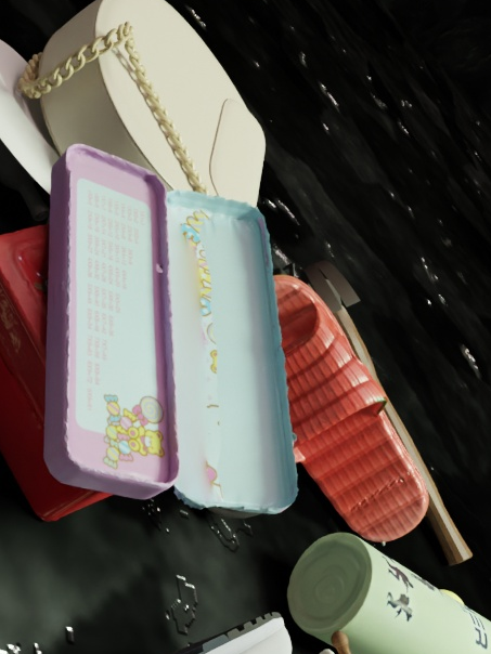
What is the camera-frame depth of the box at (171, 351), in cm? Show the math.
Edges: (132, 163), (132, 498)
True size across the view ≈ 19.3 cm
Apparent size = 498 - 163 = 335 px
Focal length ≈ 990 px
Distance from the camera = focal length × true size / apparent size = 990 × 19.3 / 335 = 57.0 cm
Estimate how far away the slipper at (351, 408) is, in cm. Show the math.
Edges: (277, 275), (395, 540)
True size across the view ≈ 23.7 cm
Apparent size = √((395 - 277)² + (540 - 275)²) = 290 px
Distance from the camera = focal length × true size / apparent size = 990 × 23.7 / 290 = 80.9 cm
